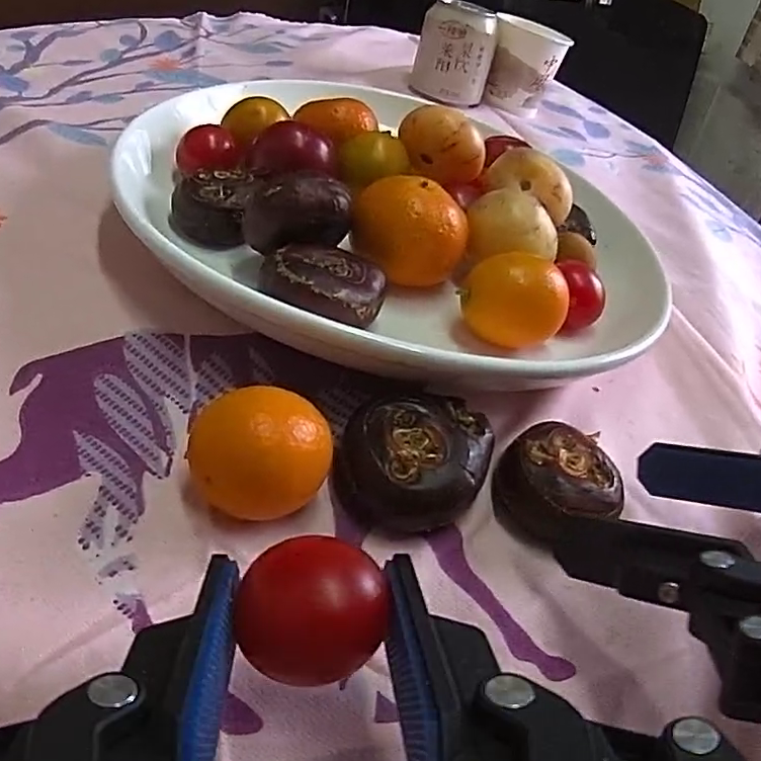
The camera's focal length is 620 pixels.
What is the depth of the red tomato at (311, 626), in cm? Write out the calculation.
True span ≈ 2.8 cm
Endpoints: (311, 535), (311, 686)
Span in the image = 686 − 535 = 151 px
Depth = focal length × true span / span in the image = 620 × 2.8 / 151 = 11.5 cm
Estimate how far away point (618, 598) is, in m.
0.17
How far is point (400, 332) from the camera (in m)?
0.22
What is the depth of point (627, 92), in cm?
122.7
